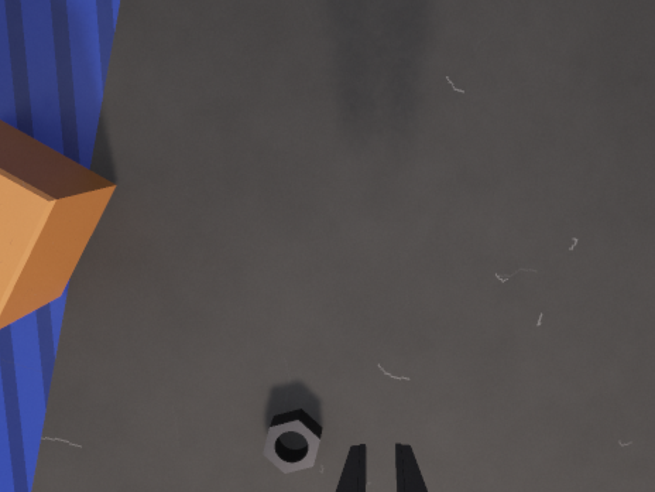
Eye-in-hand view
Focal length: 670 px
How far into the scene is the block seen at 2,219, counting from the camera, in meters? Number only.
0.202
Can you tell me which is farther away, point 48,208 or the nut seen at 290,455?
nut seen at 290,455
How far into the scene is point 259,396, counting from the camera, in meters? Number only.
0.257
Distance of point 367,88 from the lens, in meters? Number only.
0.233
I want to know how far point 376,129 is from the camera. Report lengths in meters. Number only.
0.235
Please tell me the depth of point 256,173 as seen from the camera. Report lengths in meters. Number only.
0.241
